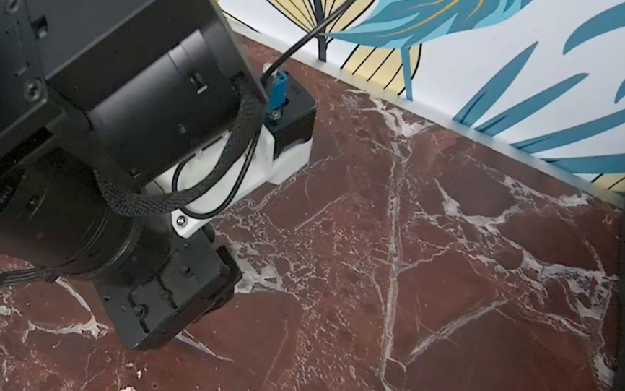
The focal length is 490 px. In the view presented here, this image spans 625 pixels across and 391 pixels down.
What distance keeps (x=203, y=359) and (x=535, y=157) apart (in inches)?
17.68

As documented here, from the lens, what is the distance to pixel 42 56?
13.1 centimetres

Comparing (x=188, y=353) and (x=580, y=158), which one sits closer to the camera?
(x=188, y=353)

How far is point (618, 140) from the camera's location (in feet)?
1.965

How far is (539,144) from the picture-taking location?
626mm

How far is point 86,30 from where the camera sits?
0.129 m

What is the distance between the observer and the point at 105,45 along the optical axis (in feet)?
0.426

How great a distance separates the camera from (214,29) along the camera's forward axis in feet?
0.474

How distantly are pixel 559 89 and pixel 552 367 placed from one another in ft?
0.862

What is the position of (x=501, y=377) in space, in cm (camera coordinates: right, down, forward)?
(14.9, 14.3, 45.2)

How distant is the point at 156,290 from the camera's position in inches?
9.39

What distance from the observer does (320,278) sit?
447 millimetres

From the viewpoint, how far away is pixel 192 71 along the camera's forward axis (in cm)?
14.7

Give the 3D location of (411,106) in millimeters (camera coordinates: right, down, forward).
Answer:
(106, -96, 624)

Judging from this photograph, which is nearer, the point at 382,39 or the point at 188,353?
the point at 188,353

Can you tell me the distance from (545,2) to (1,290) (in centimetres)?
54.2

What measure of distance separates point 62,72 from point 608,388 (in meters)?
0.502

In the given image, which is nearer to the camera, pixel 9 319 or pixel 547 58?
pixel 9 319

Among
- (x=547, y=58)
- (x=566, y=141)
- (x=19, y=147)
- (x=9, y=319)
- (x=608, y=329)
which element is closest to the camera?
(x=19, y=147)

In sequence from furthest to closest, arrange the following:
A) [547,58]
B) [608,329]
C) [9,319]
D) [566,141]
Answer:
[566,141], [547,58], [608,329], [9,319]

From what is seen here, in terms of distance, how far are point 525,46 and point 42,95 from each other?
0.521 m

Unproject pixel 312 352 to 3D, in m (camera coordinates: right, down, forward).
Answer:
(-0.004, 0.121, 0.410)

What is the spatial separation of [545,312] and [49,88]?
1.577 feet
